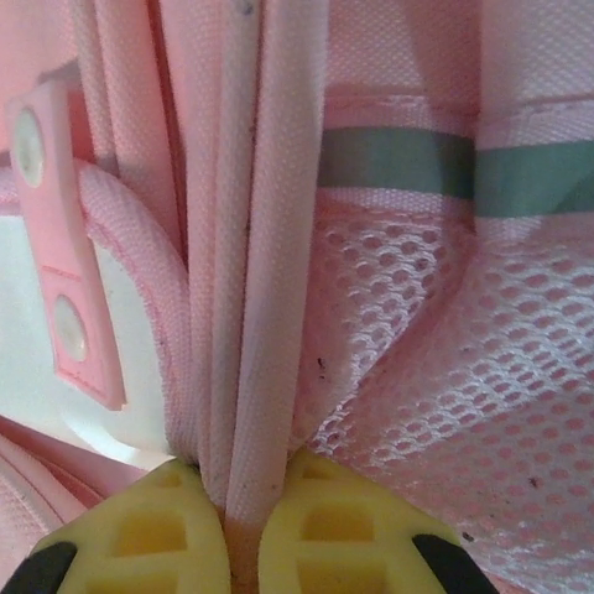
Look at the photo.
Operator question: how far should I jog the arm left/right and up/down to center on the white flap pocket at (22, 359)?
Options: right by 5.2 cm and up by 1.0 cm | left by 5.2 cm and up by 1.0 cm
left by 5.2 cm and up by 1.0 cm
how far forward along the approach axis is the white flap pocket at (22, 359) relative to the finger tips
Options: 2.8 cm | 5.3 cm | 1.5 cm | 0.8 cm
2.8 cm
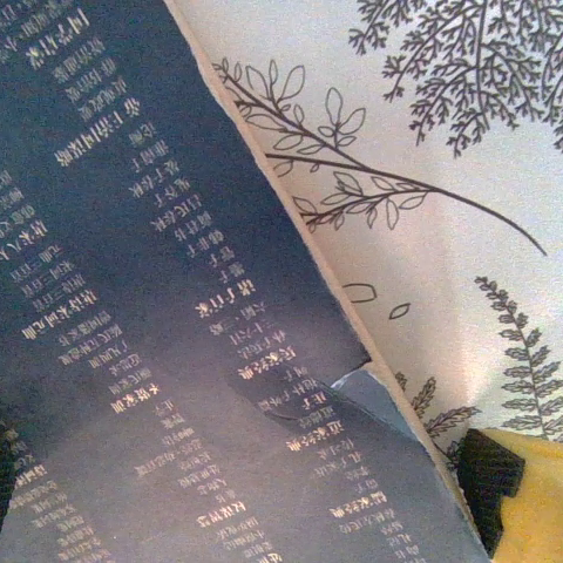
Operator question: how far should I jog the arm left/right and up/down to center on the dark blue book at (87, 294)?
Options: left by 2.8 cm and up by 3.4 cm | left by 2.8 cm and down by 3.4 cm | right by 2.8 cm and down by 3.4 cm | right by 2.8 cm and up by 3.4 cm
left by 2.8 cm and up by 3.4 cm
how far forward along the approach axis is the dark blue book at (87, 294) relative to the finger tips
Measure in centimetres.
0.6 cm
